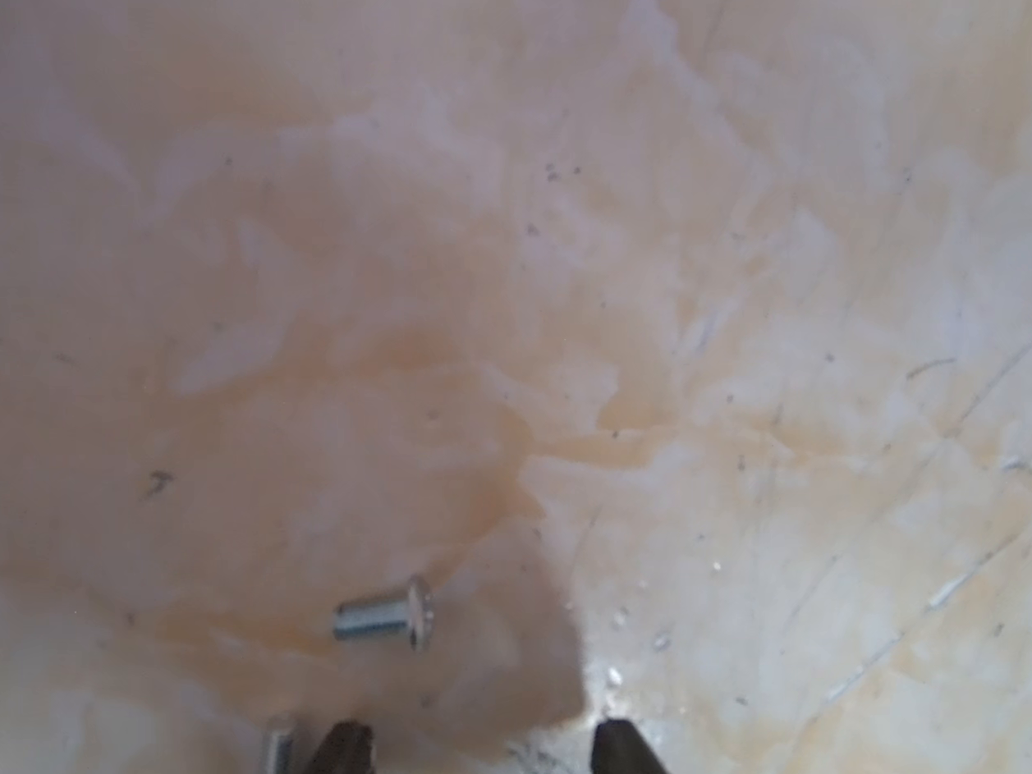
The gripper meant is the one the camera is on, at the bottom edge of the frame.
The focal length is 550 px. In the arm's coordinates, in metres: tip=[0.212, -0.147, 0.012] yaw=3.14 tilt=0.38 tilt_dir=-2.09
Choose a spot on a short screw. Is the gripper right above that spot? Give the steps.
Short screw: at (385, 622)
Spot straight below the gripper: (471, 731)
Gap right in the picture: about -0.015 m
Gap up in the picture: about 0.021 m
Picture right, in the arm's axes = (cos(yaw), sin(yaw)) = (cos(3.14), sin(3.14)) = (-1.000, 0.002)
Picture up, in the arm's axes = (-sin(yaw), cos(yaw)) = (-0.002, -1.000)
Move = gap right * picture right + gap up * picture up = -0.015 * (-1.000, 0.002) + 0.021 * (-0.002, -1.000) = (0.015, -0.021) m
Goal = tip + move = (0.212, -0.147) + (0.015, -0.021) = (0.227, -0.168) m
Distance to move = sqrt(0.015^2 + (-0.021)^2) = 0.026 m
Lined up (within 0.02 m)? 0.026 >= 0.02, so no
